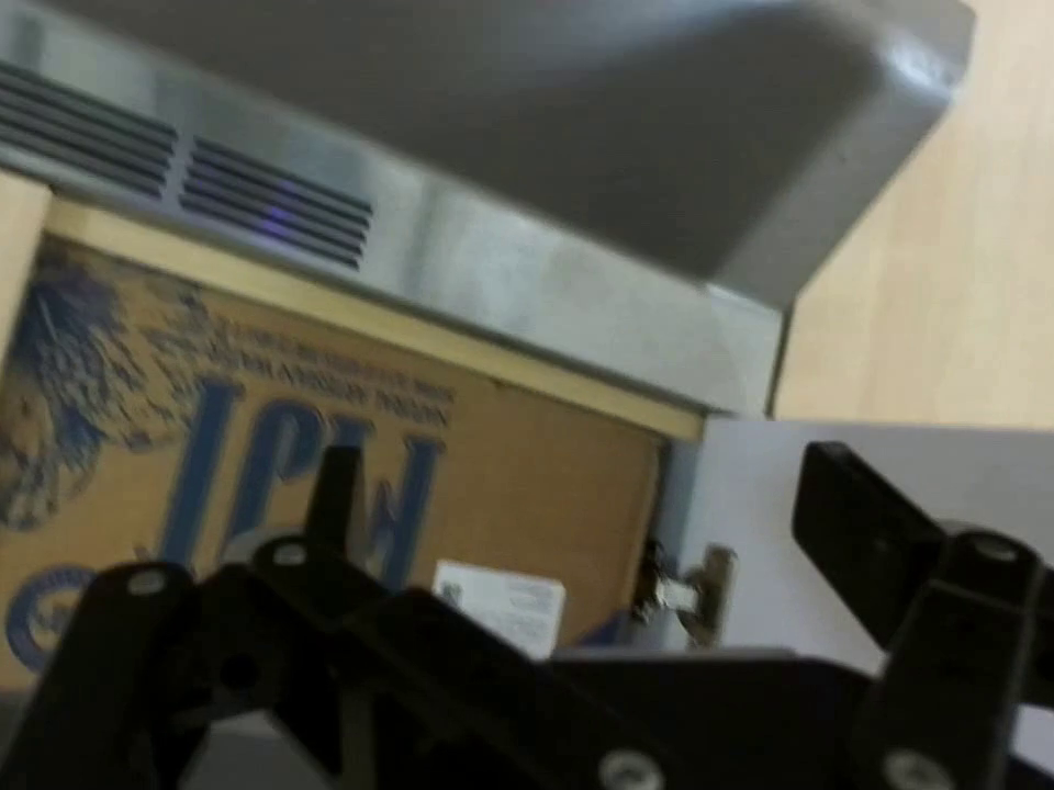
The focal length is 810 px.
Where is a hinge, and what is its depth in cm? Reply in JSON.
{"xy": [691, 594], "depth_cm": 44.5}
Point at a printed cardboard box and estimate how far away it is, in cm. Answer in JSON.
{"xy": [179, 396], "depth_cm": 37.0}
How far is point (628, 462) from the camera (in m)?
0.448
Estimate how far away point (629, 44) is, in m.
0.326
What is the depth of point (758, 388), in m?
0.443
